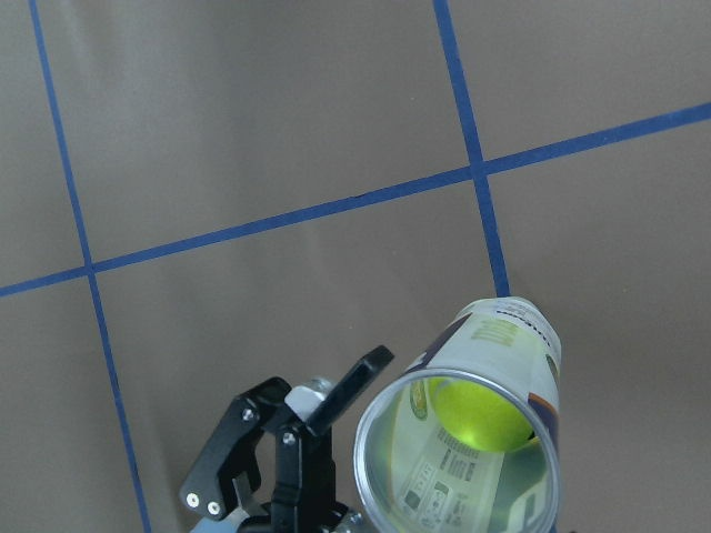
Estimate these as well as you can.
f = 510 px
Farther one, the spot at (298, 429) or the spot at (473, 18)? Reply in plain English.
The more distant is the spot at (473, 18).
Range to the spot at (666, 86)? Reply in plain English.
About 323 millimeters from the camera.
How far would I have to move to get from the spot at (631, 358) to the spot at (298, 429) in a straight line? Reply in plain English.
My estimate is 234 millimeters.
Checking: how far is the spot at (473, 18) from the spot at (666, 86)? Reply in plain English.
Roughly 134 millimeters.
